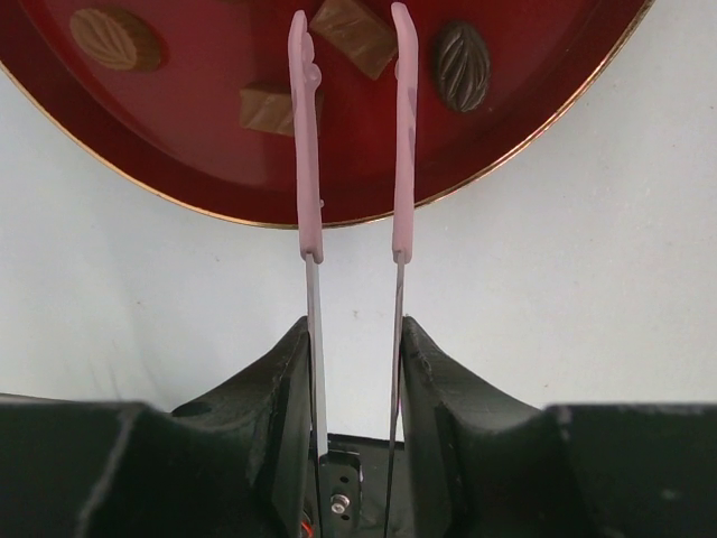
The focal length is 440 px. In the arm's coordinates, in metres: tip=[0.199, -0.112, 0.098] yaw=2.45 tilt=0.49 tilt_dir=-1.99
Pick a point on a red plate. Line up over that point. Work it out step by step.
Red plate: pixel (202, 156)
Where the gripper would land: (383, 237)
Gap right in the image ≈ -0.094 m
Gap up in the image ≈ 0.042 m
Image right, in the arm's axes = (cos(yaw), sin(yaw)) = (cos(2.45), sin(2.45)) = (-0.770, 0.638)
Image up, in the arm's axes = (-sin(yaw), cos(yaw)) = (-0.638, -0.770)
Move = gap right × image right + gap up × image up = -0.094 × (-0.770, 0.638) + 0.042 × (-0.638, -0.770) = (0.046, -0.092) m
Goal = tip + move = (0.199, -0.112) + (0.046, -0.092) = (0.245, -0.204) m
Distance to move = √(0.046² + (-0.092)²) = 0.103 m
Lined up already (within 0.02 m)? 0.103 ≥ 0.02, so no
